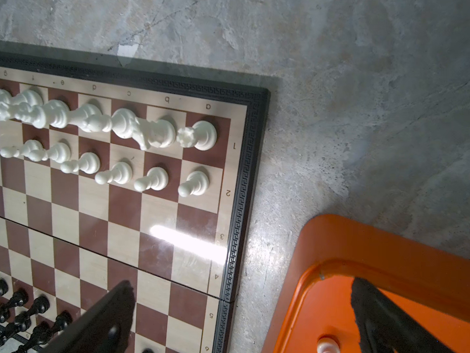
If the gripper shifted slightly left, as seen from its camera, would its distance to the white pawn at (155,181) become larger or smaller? smaller
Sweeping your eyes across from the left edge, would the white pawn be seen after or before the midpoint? before
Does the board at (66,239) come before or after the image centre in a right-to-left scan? after
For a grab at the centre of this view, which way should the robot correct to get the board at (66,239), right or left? left
